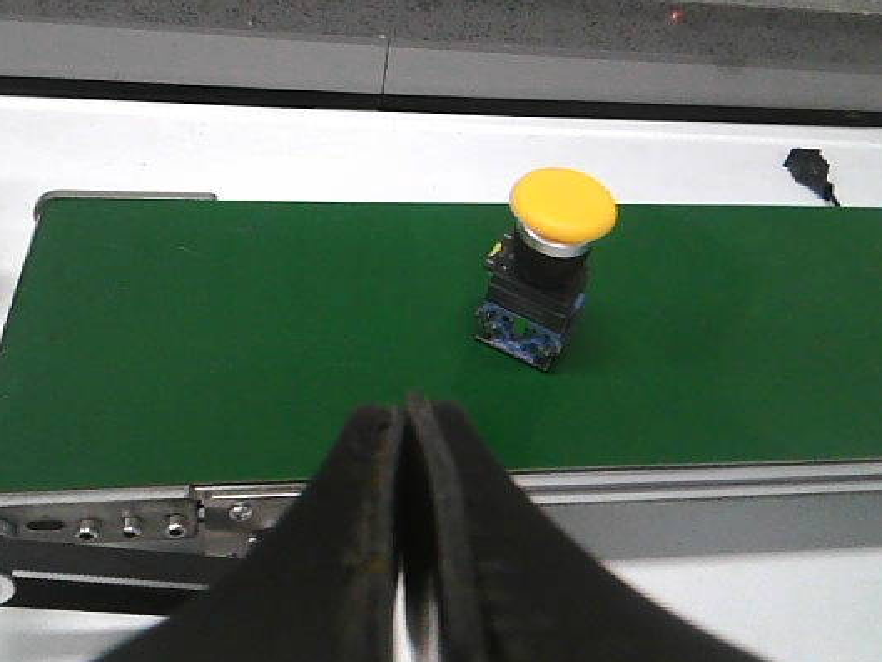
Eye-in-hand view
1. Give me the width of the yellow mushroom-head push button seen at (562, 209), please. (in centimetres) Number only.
3.8
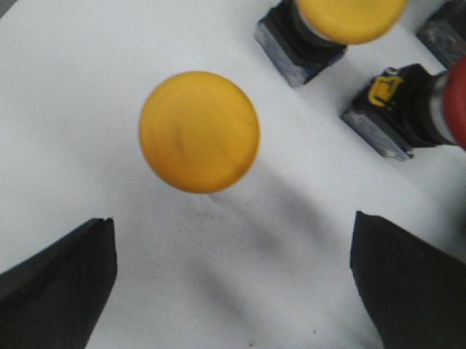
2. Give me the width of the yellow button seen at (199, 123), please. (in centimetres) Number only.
3.8
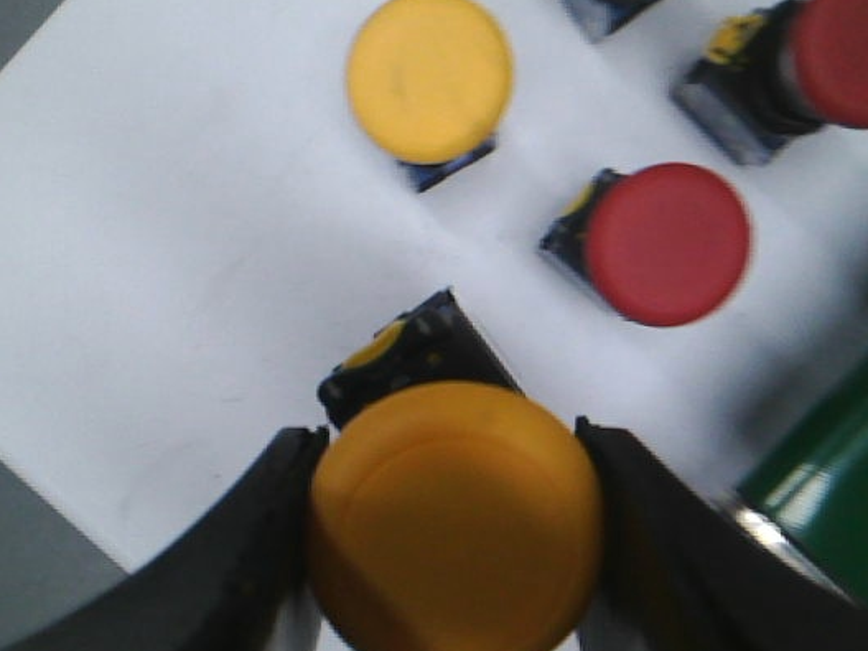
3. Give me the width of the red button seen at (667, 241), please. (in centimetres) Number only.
3.8
